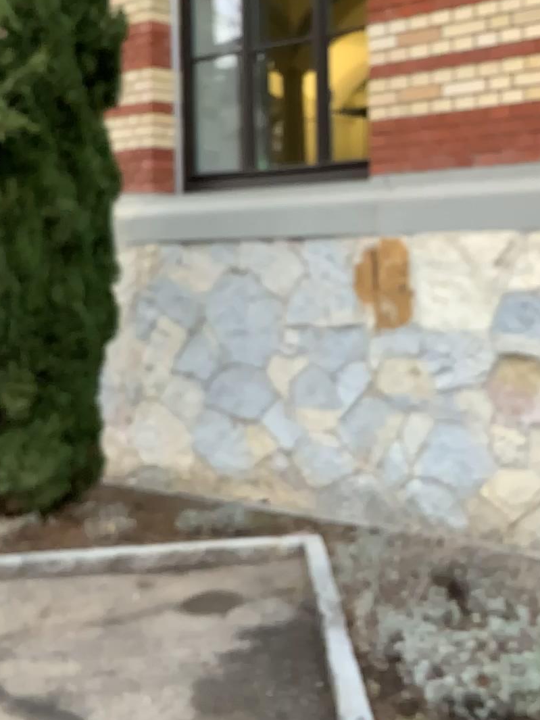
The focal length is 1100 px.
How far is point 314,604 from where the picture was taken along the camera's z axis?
176 inches

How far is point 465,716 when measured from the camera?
321 cm

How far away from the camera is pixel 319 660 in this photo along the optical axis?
3.95m

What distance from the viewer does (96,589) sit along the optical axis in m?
4.95

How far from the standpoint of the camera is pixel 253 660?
398 centimetres
